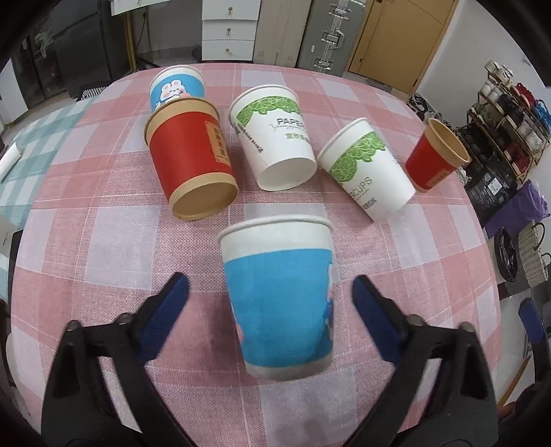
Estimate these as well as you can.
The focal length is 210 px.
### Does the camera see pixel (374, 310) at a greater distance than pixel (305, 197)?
No.

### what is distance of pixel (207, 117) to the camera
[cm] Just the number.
16.1

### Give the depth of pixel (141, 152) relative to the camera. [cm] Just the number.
20.6

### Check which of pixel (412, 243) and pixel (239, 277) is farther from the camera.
pixel (412, 243)

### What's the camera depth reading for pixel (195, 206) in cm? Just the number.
15.5

